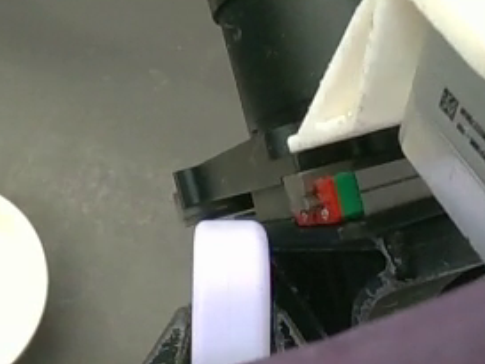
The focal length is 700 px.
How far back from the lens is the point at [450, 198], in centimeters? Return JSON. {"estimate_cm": 9.0}
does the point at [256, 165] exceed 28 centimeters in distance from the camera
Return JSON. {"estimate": false}
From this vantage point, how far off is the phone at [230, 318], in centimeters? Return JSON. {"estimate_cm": 10.4}
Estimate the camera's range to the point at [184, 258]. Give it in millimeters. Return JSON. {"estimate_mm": 425}
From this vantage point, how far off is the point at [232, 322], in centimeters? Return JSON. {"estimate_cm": 10.4}
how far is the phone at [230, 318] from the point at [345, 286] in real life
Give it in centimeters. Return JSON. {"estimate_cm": 7.4}
